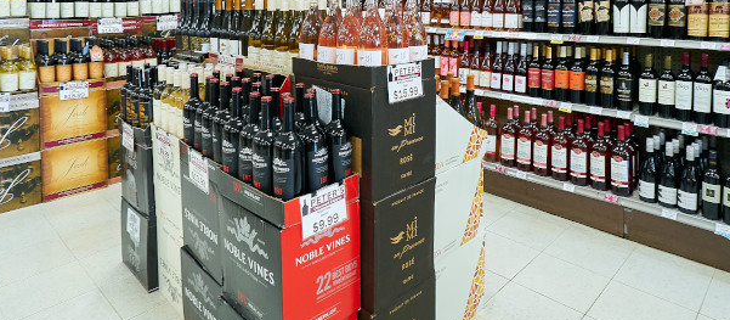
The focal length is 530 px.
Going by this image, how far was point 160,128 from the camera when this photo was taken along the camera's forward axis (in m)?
2.29

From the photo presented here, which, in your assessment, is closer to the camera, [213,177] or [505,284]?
[213,177]

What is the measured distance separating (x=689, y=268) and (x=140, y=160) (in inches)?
110

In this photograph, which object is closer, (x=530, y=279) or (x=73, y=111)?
(x=530, y=279)

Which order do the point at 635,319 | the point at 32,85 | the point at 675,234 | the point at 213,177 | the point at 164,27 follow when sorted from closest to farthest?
the point at 213,177 → the point at 635,319 → the point at 675,234 → the point at 32,85 → the point at 164,27

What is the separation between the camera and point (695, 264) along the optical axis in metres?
2.78

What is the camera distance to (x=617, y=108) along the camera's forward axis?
3066 mm

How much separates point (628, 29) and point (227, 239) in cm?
251

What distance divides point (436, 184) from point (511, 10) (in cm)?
212

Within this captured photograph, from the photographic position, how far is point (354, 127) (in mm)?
1583

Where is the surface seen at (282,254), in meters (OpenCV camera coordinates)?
(-0.22, 0.25, 1.42)

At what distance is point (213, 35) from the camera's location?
288 cm

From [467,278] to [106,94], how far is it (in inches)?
119

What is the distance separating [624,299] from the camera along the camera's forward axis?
245cm

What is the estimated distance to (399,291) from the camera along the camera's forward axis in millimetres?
1764

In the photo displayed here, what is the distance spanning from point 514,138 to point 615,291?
4.31ft

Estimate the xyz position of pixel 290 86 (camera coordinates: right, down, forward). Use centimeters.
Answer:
(-26, -25, 184)

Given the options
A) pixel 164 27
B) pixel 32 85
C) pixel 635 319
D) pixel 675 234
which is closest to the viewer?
pixel 635 319

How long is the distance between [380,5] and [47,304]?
6.57ft

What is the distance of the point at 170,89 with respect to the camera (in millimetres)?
2297

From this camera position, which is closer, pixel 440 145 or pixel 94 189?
pixel 440 145

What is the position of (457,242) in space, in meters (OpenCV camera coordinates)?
(0.37, 0.33, 2.14)

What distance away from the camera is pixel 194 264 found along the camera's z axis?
2.02 meters
